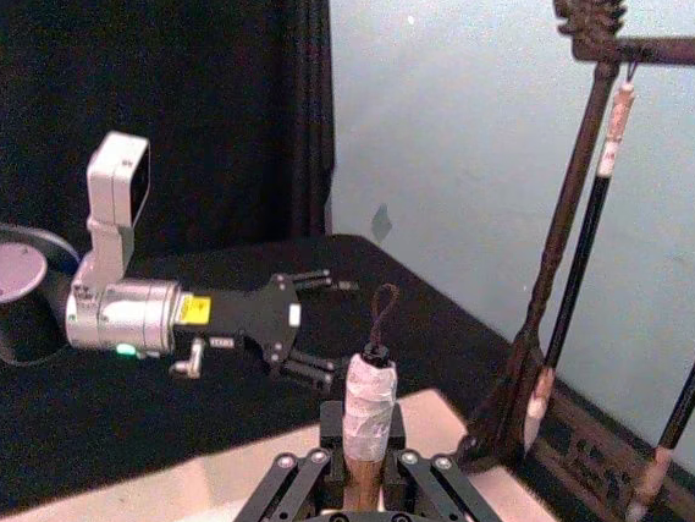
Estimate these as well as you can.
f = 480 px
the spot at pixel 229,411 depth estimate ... 0.465m
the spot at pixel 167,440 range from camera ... 0.427m
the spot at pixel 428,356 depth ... 0.571m
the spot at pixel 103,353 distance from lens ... 0.541m
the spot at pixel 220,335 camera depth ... 0.366m
